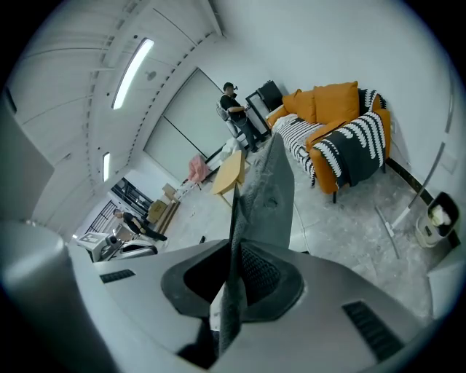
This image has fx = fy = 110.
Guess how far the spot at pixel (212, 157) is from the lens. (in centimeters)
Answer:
352.3 cm
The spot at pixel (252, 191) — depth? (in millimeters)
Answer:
111 mm
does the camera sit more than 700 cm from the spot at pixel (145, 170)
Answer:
No
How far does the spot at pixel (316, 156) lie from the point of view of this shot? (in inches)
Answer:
20.6 in
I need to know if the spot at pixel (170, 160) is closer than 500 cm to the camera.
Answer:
Yes
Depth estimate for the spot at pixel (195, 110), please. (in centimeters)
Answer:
268.3 cm
